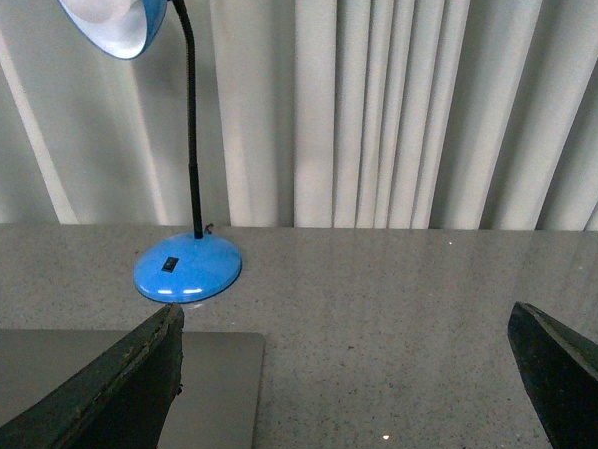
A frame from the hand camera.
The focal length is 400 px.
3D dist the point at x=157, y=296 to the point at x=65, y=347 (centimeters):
10.3
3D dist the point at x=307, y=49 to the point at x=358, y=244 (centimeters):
26.8
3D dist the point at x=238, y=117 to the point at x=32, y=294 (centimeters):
33.3
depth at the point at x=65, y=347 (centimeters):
40.0
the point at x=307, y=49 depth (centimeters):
47.3
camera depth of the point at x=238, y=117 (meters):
0.523
